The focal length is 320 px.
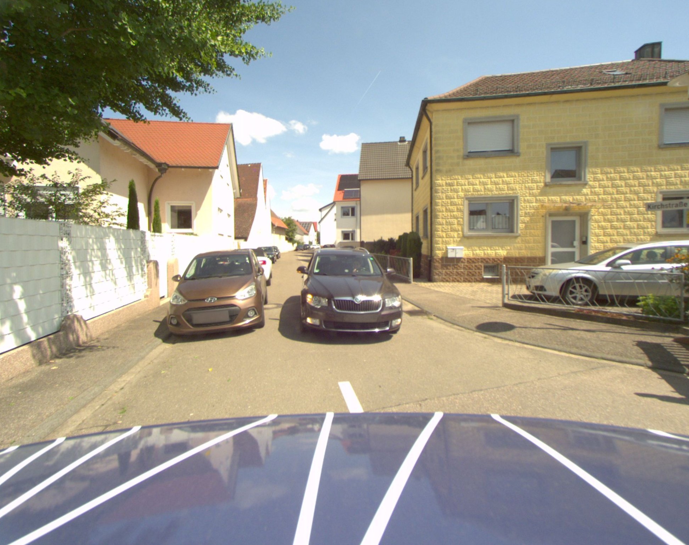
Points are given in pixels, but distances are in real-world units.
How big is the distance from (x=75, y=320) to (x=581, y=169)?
48.5 ft

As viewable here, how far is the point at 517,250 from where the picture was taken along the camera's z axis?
1180 centimetres

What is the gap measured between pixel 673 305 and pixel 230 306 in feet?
25.2

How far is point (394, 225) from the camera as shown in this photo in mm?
24969

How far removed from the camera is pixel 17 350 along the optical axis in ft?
13.0

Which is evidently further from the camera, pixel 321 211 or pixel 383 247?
pixel 321 211

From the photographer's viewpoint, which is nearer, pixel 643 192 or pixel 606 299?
pixel 606 299

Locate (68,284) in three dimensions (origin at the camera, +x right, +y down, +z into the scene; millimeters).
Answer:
(-4398, 192, 4932)

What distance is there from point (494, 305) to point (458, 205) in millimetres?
4554

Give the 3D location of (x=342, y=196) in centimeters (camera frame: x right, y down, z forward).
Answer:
(-37, -903, 3794)

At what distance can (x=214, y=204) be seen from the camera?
14.9 metres

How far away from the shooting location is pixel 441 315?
8009 millimetres

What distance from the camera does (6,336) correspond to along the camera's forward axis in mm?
3804

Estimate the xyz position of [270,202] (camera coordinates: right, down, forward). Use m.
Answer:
(-11.12, -10.29, 46.57)

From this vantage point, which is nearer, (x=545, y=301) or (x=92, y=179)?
(x=545, y=301)

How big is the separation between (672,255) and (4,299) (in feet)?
38.7

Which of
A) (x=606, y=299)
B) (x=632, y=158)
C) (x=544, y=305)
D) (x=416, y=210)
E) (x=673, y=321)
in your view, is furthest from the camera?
(x=416, y=210)

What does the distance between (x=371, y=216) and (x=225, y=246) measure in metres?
11.7

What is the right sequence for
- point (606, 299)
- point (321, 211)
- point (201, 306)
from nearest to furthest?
point (201, 306), point (606, 299), point (321, 211)

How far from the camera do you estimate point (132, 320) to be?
684 cm

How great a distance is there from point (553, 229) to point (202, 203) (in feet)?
47.2

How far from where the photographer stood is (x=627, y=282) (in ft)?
24.2

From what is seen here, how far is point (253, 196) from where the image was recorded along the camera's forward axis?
1286 inches
